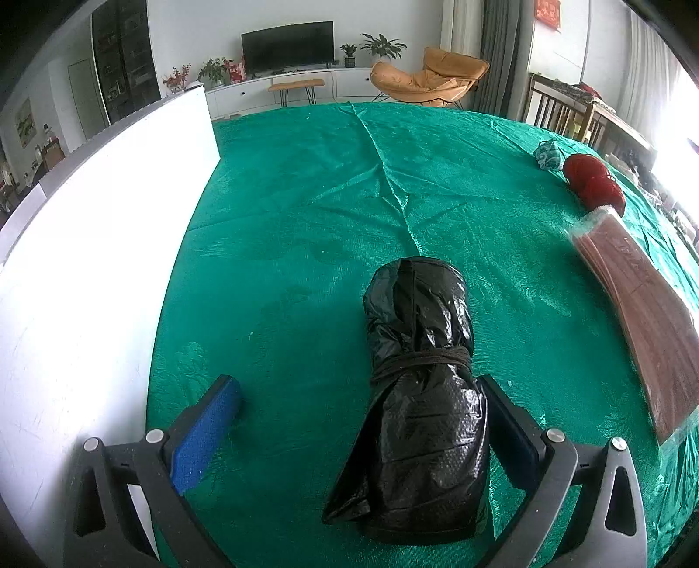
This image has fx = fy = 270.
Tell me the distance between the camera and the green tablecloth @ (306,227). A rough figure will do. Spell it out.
eighteen centimetres
